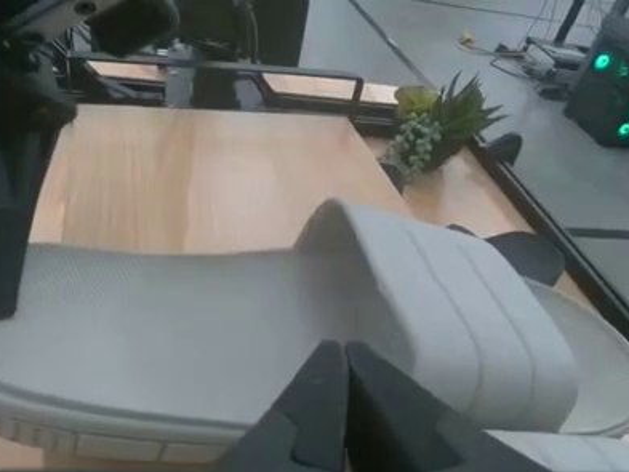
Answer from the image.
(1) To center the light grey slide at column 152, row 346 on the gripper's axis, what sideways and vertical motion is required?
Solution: Left: 5.8 cm, down: 2.5 cm
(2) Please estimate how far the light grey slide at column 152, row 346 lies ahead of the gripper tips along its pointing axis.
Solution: Approximately 5.9 cm
